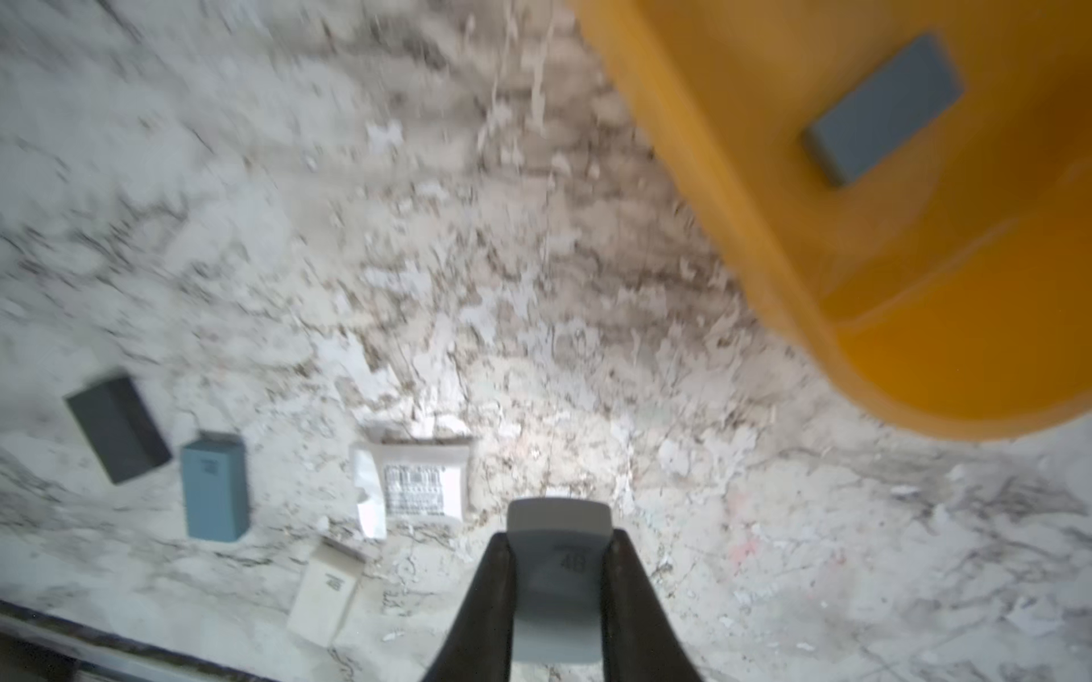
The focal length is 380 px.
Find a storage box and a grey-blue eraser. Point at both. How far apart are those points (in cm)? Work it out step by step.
Storage box: pixel (886, 296), depth: about 15.2 cm
Grey-blue eraser: pixel (882, 109), depth: about 13.3 cm
Difference across the image: about 6.2 cm
Depth difference = 15.2 - 13.3 = 1.9 cm
Total distance = sqrt(difference across the image^2 + depth difference^2) = sqrt(6.2^2 + 1.9^2) = 6.5 cm
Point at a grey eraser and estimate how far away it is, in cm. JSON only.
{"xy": [558, 585], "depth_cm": 8.8}
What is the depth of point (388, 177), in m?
0.158
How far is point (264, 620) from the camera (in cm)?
20.3
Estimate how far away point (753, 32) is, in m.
0.138
